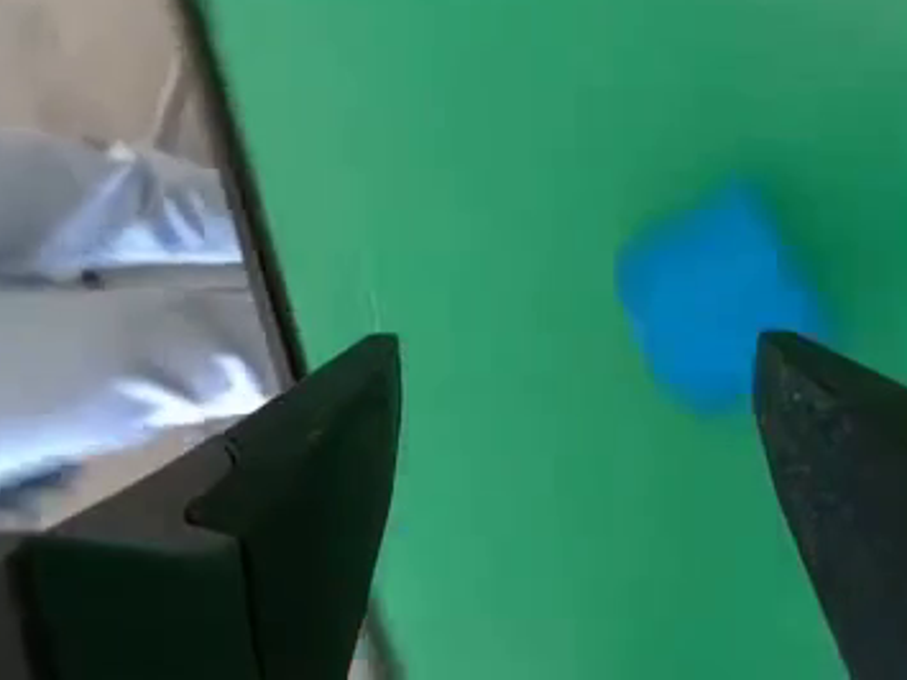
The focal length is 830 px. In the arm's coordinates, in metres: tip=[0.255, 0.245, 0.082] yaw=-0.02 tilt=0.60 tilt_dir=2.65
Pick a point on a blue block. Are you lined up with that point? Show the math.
Blue block: at (708, 285)
Where the gripper would land if it went straight down: (722, 288)
Offset right in the image ≈ -0.003 m
Offset up in the image ≈ 0.000 m
Image right, in the arm's axes = (cos(yaw), sin(yaw)) = (cos(-0.02), sin(-0.02)) = (1.000, -0.020)
Image up, in the arm's axes = (-sin(yaw), cos(yaw)) = (0.020, 1.000)
Move = offset right × image right + offset up × image up = -0.003 × (1.000, -0.020) + 0.000 × (0.020, 1.000) = (-0.003, 0.000) m
Target = tip + move = (0.255, 0.245) + (-0.003, 0.000) = (0.252, 0.245) m
Length of the move = √((-0.003)² + 0.000²) = 0.003 m
Lined up (within 0.02 m)? 0.003 < 0.02, so yes
